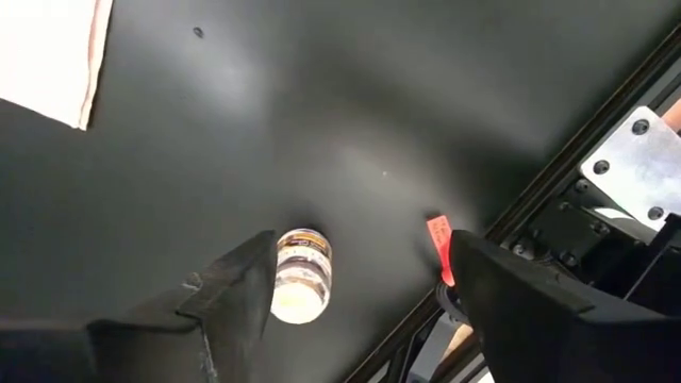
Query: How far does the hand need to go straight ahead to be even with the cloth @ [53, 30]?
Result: About 114 mm along the axis.
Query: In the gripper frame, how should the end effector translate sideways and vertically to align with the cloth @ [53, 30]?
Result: The gripper should go 171 mm to the left and 71 mm up.
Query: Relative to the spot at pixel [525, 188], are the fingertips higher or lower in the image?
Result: In the image, the fingertips appear lower than the spot at pixel [525, 188].
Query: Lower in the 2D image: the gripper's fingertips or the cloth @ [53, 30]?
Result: In the 2D image, the gripper's fingertips appear lower than the cloth @ [53, 30].
